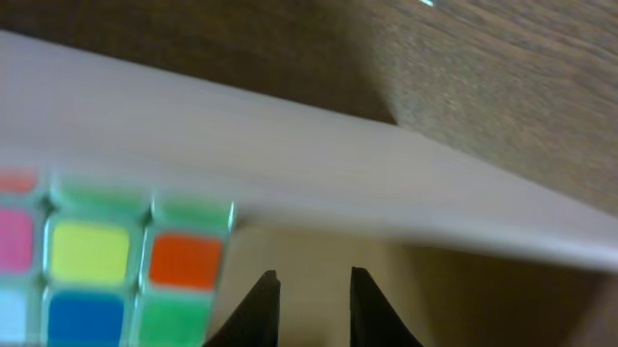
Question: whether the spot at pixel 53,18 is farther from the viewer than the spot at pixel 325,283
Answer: No

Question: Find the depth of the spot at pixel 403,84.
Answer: 13.1 centimetres

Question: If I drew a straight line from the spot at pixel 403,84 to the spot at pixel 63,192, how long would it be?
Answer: 12.0 centimetres

